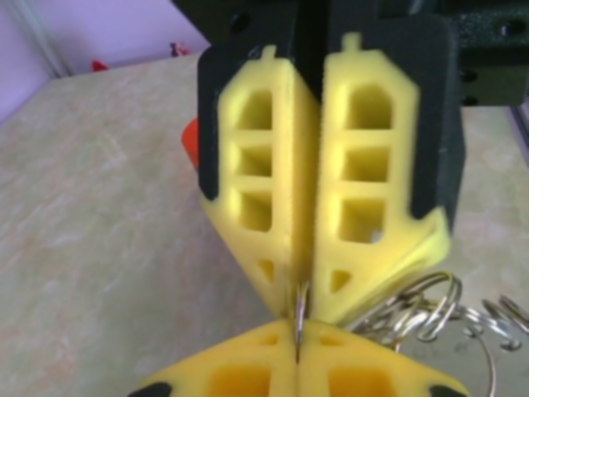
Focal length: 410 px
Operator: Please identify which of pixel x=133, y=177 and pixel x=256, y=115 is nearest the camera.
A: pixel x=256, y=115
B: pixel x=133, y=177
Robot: A
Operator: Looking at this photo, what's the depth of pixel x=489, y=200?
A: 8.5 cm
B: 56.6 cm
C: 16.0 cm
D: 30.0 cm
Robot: D
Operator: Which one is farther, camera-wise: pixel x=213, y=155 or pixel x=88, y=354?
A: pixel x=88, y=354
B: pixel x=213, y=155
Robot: A
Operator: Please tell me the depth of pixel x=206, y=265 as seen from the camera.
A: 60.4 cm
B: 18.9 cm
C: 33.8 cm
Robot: C
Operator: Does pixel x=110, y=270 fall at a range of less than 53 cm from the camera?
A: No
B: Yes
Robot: B
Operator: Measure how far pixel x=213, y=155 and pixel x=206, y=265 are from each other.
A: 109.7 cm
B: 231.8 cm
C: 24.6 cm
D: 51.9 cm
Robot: C
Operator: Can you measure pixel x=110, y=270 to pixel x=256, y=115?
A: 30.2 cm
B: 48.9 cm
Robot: A
